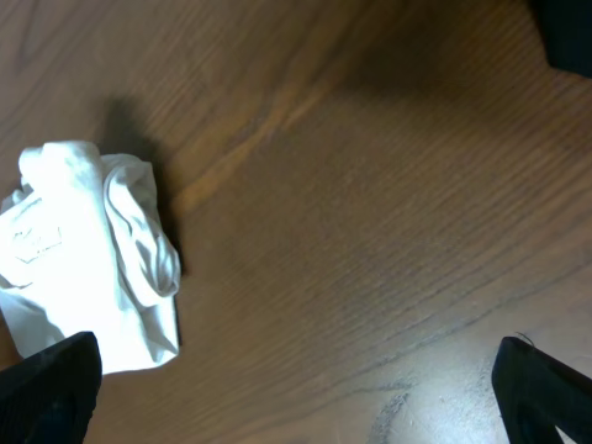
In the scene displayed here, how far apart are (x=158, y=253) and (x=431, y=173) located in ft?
0.62

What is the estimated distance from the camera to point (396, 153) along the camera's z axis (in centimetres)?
23.9

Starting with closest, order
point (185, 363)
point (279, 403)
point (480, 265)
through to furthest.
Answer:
point (480, 265)
point (279, 403)
point (185, 363)

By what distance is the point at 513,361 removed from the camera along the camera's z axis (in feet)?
0.29

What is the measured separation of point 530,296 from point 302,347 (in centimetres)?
14.3

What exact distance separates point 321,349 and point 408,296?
0.07 meters

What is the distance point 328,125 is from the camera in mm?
257

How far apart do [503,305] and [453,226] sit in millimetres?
50

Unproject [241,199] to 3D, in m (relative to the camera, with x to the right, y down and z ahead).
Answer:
(-0.039, -0.016, 0.289)

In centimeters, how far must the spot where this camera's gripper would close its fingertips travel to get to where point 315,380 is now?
18.9

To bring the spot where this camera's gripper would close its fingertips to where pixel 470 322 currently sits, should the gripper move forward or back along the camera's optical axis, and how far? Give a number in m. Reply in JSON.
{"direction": "forward", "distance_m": 0.130}

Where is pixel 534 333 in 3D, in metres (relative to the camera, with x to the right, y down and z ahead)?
(0.127, 0.059, 0.211)

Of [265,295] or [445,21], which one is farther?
[265,295]

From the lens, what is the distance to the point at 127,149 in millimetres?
335

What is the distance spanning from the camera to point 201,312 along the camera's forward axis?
309mm

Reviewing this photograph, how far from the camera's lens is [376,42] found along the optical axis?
241 millimetres

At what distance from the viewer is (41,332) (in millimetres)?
343

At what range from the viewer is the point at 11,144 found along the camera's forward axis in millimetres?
407

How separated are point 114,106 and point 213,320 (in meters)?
0.20

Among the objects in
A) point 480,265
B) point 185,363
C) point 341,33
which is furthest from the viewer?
point 185,363

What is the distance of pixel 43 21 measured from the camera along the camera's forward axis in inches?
14.78

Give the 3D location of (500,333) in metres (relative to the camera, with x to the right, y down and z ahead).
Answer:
(0.112, 0.061, 0.219)

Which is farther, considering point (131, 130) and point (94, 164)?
point (131, 130)

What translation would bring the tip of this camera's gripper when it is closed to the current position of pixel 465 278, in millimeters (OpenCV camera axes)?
(96, -3, 131)

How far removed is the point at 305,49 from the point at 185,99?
0.338ft

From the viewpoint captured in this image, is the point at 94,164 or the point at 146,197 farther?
the point at 146,197

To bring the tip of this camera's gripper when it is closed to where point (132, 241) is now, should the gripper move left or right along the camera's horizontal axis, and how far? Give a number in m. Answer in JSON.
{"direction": "left", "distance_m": 0.111}
